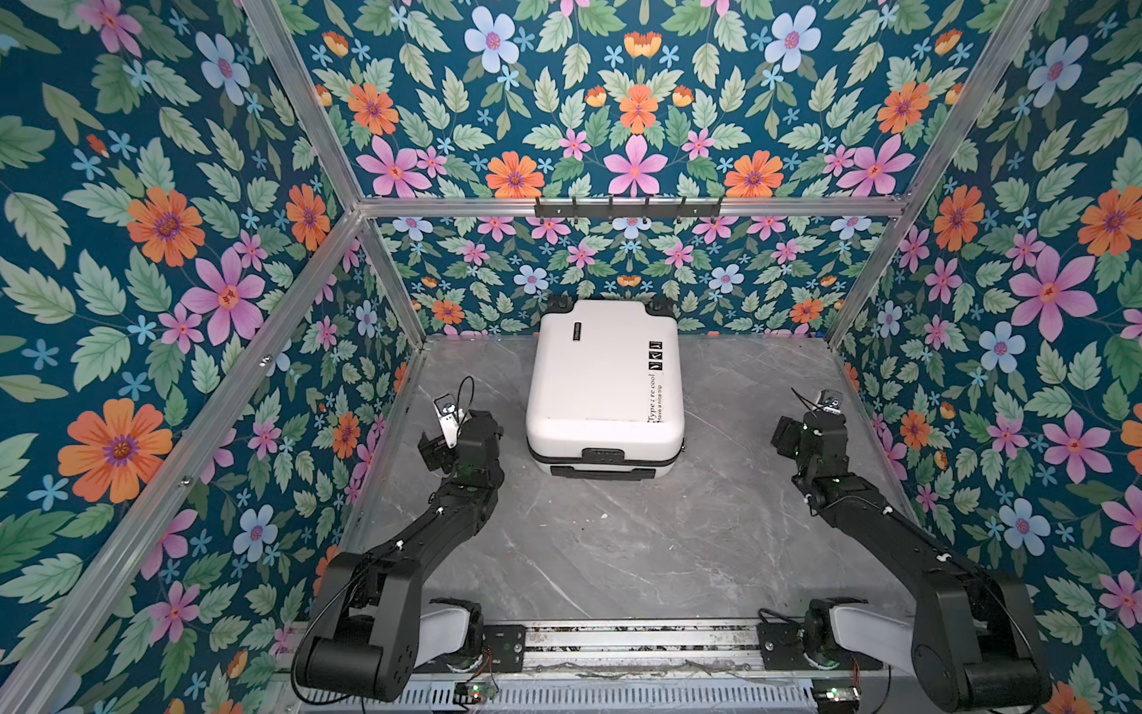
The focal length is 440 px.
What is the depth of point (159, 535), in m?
0.512
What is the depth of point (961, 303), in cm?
82.9
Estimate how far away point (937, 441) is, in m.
0.895
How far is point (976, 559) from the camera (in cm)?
80.3
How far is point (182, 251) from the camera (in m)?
0.585
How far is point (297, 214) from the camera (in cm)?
78.7
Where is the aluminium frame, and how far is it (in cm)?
(195, 435), 57.4 cm
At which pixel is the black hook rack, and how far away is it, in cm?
(573, 210), 93.3 cm
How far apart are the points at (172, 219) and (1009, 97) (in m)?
1.290
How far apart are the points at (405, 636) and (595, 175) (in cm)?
84.4
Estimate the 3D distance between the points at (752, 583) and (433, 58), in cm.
110.0
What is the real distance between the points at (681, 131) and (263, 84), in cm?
72.1
